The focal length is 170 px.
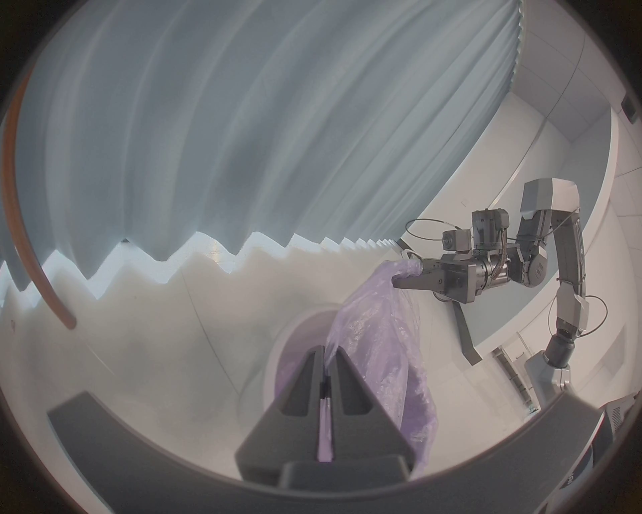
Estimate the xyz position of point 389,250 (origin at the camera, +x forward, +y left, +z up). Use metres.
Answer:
(1.690, -0.692, 0.078)

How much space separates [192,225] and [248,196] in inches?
6.67

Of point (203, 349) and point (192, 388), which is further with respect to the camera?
point (203, 349)

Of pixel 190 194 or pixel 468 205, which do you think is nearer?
pixel 190 194

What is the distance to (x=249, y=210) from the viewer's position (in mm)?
405

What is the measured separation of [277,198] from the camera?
548 millimetres

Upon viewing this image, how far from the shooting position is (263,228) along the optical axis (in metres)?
0.608

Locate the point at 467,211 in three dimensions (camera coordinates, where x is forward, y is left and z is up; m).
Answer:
(1.645, -1.732, 0.546)

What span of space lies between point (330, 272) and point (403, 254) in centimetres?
141.8

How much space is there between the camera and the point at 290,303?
511 millimetres

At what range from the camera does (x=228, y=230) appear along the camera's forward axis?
43.7 cm

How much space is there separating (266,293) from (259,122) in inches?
17.06

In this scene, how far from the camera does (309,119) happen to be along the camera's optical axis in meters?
0.296

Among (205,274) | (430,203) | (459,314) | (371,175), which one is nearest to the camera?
(205,274)

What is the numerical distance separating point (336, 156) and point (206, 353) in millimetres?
599

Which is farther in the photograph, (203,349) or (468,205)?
(468,205)

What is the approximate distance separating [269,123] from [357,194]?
20.15 inches

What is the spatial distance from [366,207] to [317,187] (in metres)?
0.443

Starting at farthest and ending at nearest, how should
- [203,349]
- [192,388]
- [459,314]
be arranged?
[459,314], [203,349], [192,388]

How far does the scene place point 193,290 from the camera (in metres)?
0.352

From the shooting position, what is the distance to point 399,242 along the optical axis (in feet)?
7.058

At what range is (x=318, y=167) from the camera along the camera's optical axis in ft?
1.640

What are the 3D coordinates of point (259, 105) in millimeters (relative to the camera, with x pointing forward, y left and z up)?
(276, 127, 316)
